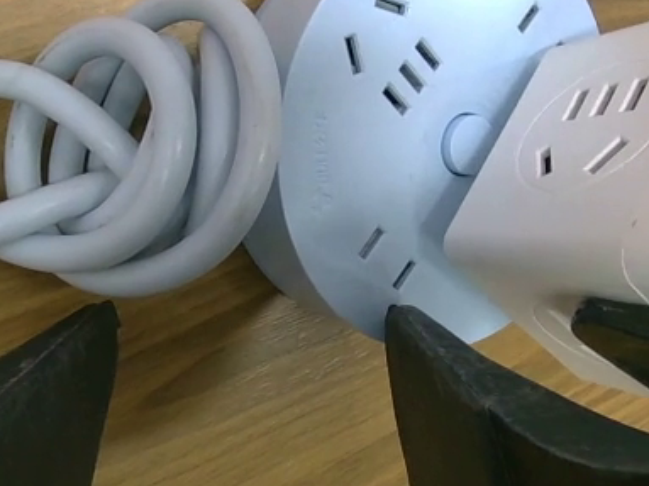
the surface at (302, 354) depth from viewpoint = 0.18 meters.
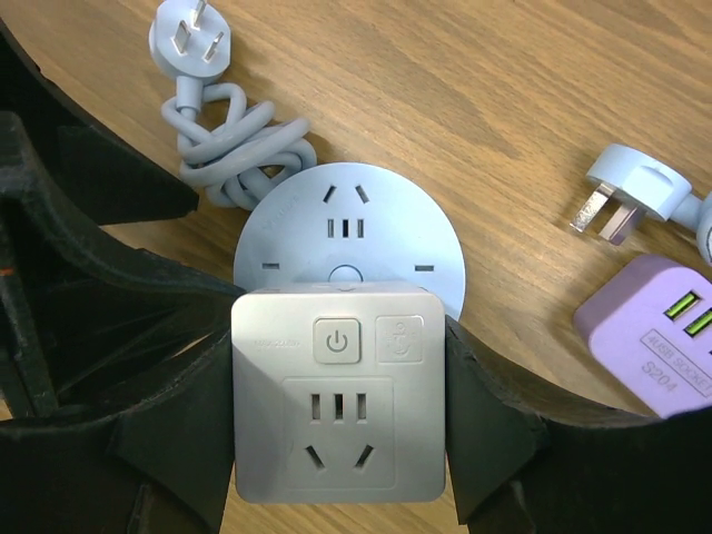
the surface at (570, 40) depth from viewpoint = 0.20 meters.
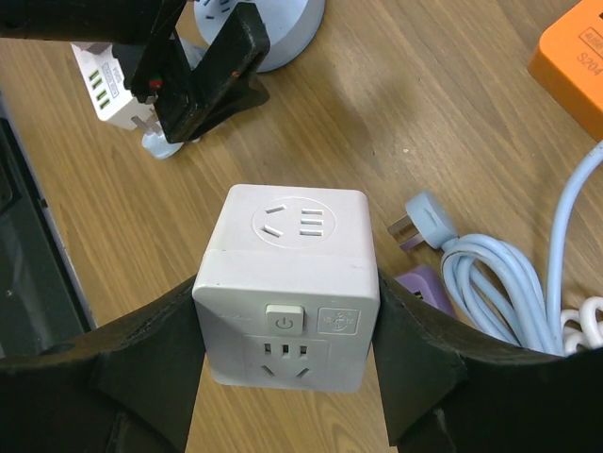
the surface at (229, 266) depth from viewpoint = 0.12 meters.
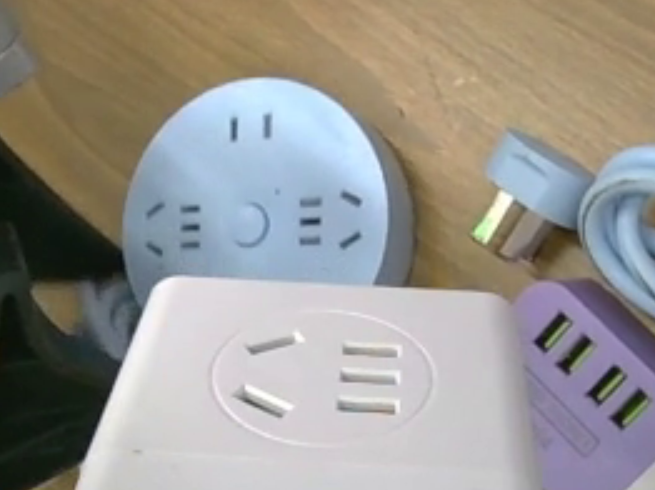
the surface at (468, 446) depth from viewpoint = 0.12 meters.
